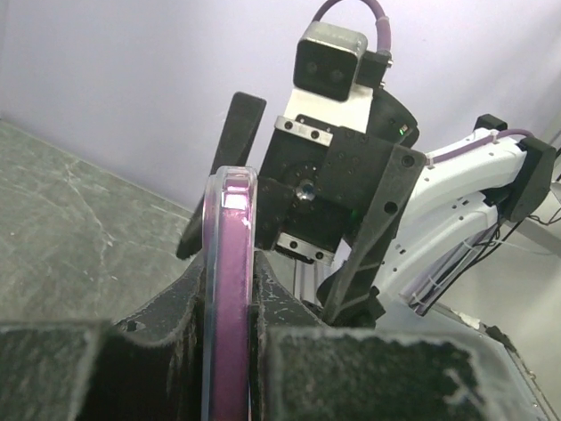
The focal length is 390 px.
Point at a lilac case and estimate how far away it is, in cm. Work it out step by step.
Location: (230, 189)
Edge pixels: (206, 292), (251, 294)
Span in the image = √((251 - 206)² + (294 - 292)²) = 45 px
Physical span ≈ 1.1 cm
Depth = focal length · physical span / span in the image = 390 · 1.1 / 45 = 9.5 cm
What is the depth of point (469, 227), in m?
0.47
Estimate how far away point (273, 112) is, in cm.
73.3
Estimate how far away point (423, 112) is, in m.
0.70
